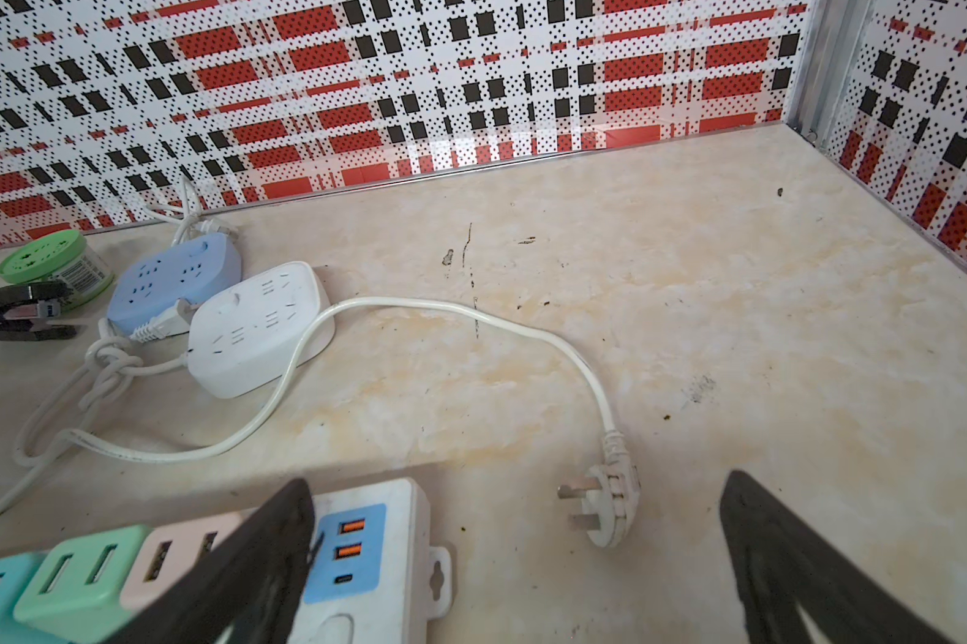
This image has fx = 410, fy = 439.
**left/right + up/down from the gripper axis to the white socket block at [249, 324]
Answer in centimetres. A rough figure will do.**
To line the gripper up with the white socket block at [249, 324] in its own frame, it should move 20 cm left and 9 cm down.

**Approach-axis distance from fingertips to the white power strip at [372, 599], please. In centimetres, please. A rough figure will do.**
Roughly 4 cm ahead of the tips.

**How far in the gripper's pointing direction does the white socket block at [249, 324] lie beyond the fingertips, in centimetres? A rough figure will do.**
Something like 20 cm.

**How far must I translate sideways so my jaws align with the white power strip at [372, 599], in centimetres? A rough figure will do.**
Something like 6 cm left.

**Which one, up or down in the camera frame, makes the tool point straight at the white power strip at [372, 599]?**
Down in the wrist-cam view.

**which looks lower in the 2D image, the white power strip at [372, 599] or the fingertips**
In the 2D image, the white power strip at [372, 599] appears lower than the fingertips.

